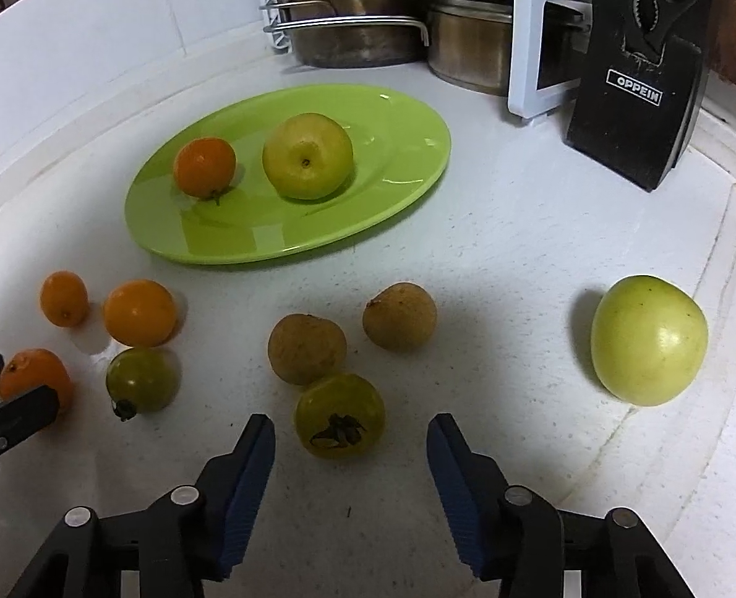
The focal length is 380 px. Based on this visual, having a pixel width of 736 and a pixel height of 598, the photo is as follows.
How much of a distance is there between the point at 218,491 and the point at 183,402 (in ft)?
0.27

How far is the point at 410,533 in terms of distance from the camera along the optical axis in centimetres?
10.9

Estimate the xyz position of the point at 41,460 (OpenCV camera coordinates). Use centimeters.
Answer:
(-16.3, 7.9, 12.5)

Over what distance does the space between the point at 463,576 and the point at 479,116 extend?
12.35 inches

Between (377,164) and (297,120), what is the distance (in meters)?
0.06

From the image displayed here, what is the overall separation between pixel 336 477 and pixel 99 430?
114mm

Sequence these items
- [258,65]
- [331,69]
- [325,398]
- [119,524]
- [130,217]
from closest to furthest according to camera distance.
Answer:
1. [119,524]
2. [325,398]
3. [130,217]
4. [331,69]
5. [258,65]

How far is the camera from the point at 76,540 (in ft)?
0.15

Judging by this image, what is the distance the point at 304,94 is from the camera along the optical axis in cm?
29.8

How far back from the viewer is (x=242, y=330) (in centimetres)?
16.6

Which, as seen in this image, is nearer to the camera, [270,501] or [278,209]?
[270,501]

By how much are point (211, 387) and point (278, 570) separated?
0.263 ft

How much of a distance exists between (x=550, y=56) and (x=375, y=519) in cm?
36.8

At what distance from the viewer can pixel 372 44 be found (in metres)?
0.36

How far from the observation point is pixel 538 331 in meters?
0.15

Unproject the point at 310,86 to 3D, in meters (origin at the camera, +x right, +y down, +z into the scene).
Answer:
(-0.049, -0.190, 0.301)

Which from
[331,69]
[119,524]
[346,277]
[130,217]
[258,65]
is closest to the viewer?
[119,524]

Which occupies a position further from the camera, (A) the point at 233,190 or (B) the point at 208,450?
(A) the point at 233,190

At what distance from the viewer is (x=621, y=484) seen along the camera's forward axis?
0.11 m

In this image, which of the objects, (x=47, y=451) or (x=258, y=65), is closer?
(x=47, y=451)

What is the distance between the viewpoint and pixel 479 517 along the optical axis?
0.07 meters

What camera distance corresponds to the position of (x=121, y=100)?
37.8cm

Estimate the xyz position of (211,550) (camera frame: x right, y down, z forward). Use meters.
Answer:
(-0.031, 0.050, 0.059)
